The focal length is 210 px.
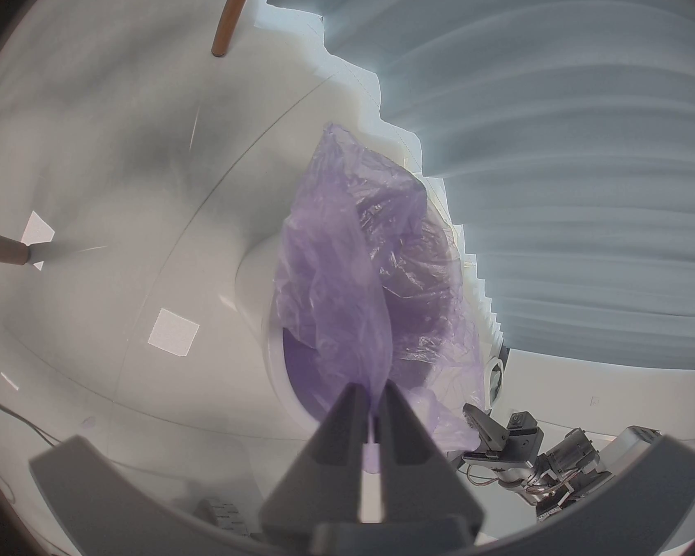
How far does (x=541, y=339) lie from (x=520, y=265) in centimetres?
93.6

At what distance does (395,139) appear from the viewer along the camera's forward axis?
1.675ft

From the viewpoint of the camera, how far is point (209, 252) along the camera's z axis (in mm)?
279

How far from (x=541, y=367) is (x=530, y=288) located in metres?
1.189

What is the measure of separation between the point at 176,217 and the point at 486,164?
2.133ft

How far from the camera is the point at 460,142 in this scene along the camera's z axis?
444 millimetres

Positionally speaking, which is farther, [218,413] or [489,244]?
[489,244]

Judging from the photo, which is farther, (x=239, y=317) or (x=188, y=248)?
(x=239, y=317)

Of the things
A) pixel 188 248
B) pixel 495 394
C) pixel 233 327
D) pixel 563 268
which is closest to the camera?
pixel 188 248

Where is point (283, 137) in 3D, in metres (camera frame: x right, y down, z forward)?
(-0.117, -0.245, 0.328)

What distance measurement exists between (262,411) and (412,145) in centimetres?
74.6

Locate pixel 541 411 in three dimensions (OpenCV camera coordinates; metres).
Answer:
(1.544, 1.112, 1.132)

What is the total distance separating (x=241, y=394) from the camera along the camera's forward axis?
0.314 meters

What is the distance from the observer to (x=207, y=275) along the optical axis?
0.279 m

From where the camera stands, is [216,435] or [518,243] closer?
[216,435]

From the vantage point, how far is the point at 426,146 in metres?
0.513

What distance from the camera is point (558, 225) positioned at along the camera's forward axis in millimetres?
450

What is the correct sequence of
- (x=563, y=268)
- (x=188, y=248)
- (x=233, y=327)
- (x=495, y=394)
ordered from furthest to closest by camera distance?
(x=495, y=394)
(x=563, y=268)
(x=233, y=327)
(x=188, y=248)

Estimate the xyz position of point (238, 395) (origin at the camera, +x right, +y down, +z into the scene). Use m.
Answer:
(-0.184, 0.195, 0.310)

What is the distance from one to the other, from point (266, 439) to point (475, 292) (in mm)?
1033

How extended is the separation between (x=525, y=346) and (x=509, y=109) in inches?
71.56

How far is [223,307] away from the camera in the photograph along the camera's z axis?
0.297 metres

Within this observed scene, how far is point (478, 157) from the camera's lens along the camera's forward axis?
434mm
